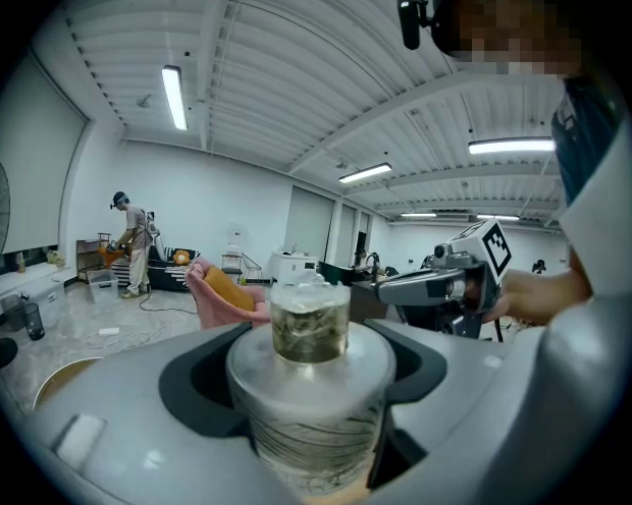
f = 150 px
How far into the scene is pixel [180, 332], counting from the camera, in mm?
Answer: 1206 millimeters.
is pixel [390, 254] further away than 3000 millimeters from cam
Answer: Yep.
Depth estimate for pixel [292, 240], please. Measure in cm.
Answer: 405.7 centimeters.
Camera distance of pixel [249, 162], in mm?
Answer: 2913 millimeters.
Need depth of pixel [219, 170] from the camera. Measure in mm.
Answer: 2746 millimeters.
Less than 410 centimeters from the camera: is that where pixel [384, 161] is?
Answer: Yep.
